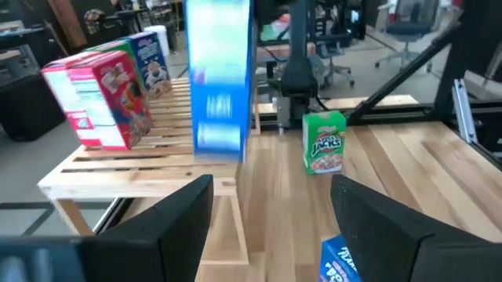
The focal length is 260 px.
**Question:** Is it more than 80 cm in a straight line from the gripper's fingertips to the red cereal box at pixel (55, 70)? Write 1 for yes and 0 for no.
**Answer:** 0

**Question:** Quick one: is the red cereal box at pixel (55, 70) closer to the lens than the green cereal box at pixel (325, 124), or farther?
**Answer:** closer

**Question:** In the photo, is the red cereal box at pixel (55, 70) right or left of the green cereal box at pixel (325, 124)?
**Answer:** left

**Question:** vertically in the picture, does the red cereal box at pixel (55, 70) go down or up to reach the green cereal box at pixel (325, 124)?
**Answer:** down

